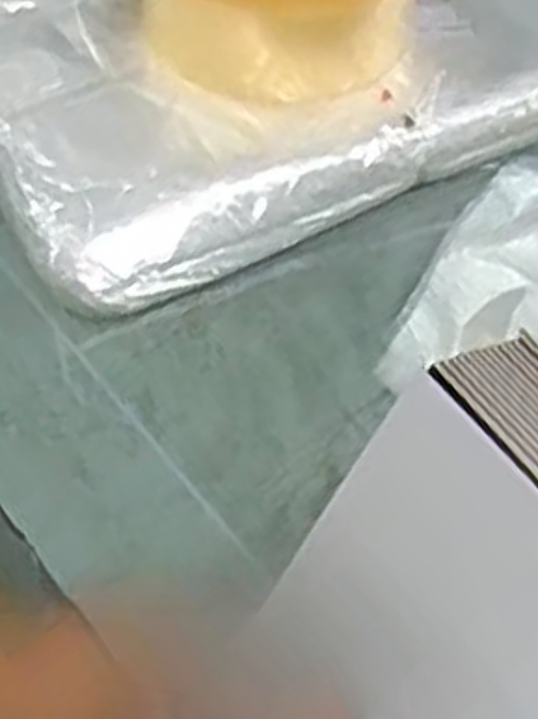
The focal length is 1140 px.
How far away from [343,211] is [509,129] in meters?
0.097

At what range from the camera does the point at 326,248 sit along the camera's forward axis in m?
0.526

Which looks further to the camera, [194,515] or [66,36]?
[66,36]

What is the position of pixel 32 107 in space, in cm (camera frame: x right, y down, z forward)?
(-11.2, -12.0, 54.1)

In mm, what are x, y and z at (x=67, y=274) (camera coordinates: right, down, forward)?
(-86, -36, 489)

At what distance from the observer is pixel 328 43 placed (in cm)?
54.2

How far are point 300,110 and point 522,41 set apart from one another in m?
0.128

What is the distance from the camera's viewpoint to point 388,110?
21.65 inches

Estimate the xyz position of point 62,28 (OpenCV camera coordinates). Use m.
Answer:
(-0.103, -0.164, 0.567)

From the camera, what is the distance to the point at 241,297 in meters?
0.511

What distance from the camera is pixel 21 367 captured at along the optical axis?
0.487 metres

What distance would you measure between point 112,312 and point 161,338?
0.024m

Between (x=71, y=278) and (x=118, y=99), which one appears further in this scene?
(x=118, y=99)

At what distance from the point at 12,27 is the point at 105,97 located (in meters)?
0.065

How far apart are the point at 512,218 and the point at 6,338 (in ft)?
0.728

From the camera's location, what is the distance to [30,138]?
0.534 meters

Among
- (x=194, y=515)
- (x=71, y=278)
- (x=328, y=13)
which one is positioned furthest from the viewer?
(x=328, y=13)

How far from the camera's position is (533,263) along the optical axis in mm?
455

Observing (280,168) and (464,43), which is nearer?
(280,168)

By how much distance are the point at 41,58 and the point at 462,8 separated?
0.716 ft

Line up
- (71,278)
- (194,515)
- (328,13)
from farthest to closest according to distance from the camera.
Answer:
(328,13)
(71,278)
(194,515)

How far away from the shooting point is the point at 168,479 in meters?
0.453

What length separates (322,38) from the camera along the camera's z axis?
541 millimetres
